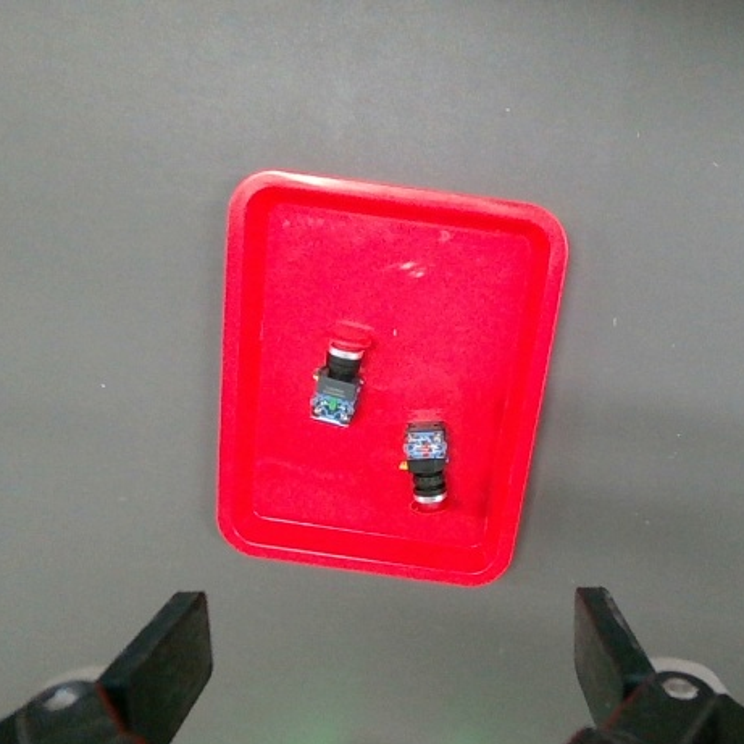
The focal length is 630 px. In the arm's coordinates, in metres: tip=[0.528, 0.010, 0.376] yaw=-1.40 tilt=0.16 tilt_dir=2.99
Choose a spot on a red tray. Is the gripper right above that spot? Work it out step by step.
Red tray: at (449, 278)
Where the gripper would land: (444, 362)
Gap right in the picture ≈ 0.005 m
Gap up in the picture ≈ 0.070 m
Picture right, in the arm's axes = (cos(yaw), sin(yaw)) = (cos(-1.40), sin(-1.40)) = (0.170, -0.985)
Picture up, in the arm's axes = (-sin(yaw), cos(yaw)) = (0.985, 0.170)
Move = gap right × picture right + gap up × picture up = 0.005 × (0.170, -0.985) + 0.070 × (0.985, 0.170) = (0.070, 0.007) m
Target = tip + move = (0.528, 0.010) + (0.070, 0.007) = (0.598, 0.017) m
Length of the move = √(0.070² + 0.007²) = 0.070 m
Lined up (within 0.02 m)? 0.070 ≥ 0.02, so no
